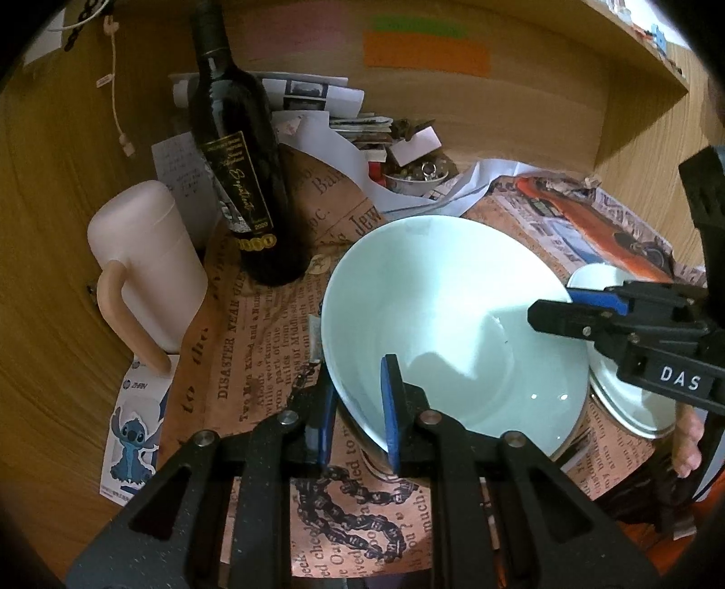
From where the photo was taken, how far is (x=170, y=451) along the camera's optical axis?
133mm

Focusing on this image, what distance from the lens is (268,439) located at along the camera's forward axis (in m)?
0.067

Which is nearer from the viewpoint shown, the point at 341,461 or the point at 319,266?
the point at 341,461

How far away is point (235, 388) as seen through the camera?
0.198 meters

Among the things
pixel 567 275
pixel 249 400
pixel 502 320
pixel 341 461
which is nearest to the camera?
pixel 341 461

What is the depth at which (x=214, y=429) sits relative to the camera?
168 mm

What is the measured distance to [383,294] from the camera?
15.8 centimetres

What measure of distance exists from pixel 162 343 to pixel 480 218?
1.306ft

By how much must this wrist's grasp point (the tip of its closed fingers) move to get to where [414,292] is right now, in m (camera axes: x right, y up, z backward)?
(0.033, 0.035, -0.040)

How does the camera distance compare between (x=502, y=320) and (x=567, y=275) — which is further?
(x=567, y=275)

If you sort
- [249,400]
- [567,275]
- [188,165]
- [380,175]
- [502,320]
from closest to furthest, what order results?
[502,320] < [249,400] < [188,165] < [567,275] < [380,175]

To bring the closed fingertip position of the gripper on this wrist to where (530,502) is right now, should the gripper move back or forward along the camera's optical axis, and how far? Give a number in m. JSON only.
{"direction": "back", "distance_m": 0.089}

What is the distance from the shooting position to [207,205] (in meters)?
0.266

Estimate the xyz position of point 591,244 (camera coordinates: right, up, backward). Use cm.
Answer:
(34.1, 7.2, -30.7)

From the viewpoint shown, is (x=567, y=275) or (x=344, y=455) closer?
(x=344, y=455)

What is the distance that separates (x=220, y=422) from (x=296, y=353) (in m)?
0.083

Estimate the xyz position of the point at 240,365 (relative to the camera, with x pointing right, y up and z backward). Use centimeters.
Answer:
(-10.4, -6.2, -21.6)

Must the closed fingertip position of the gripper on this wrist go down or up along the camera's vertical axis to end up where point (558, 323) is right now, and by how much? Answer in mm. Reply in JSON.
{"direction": "up", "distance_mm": 19}

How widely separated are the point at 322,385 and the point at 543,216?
428 millimetres

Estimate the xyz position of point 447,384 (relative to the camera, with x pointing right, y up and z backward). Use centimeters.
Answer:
(4.9, -5.2, -14.9)

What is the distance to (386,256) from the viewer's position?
0.156 meters

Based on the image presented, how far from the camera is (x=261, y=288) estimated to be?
0.284m

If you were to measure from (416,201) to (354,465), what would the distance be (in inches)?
12.28

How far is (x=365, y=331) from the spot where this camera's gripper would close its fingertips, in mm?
20

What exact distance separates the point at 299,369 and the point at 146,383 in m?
0.133

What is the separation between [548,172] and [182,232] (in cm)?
61.9

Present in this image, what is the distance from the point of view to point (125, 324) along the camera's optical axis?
0.427ft
